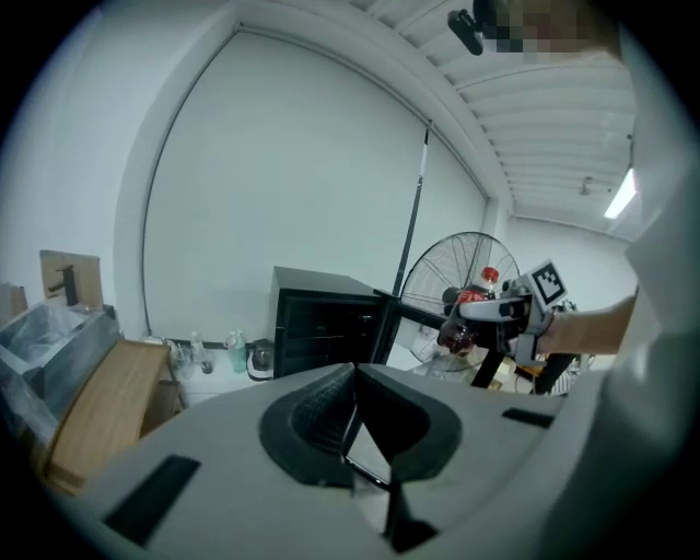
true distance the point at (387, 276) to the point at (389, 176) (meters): 0.767
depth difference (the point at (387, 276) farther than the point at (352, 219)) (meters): 0.274
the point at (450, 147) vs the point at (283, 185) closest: point at (283, 185)
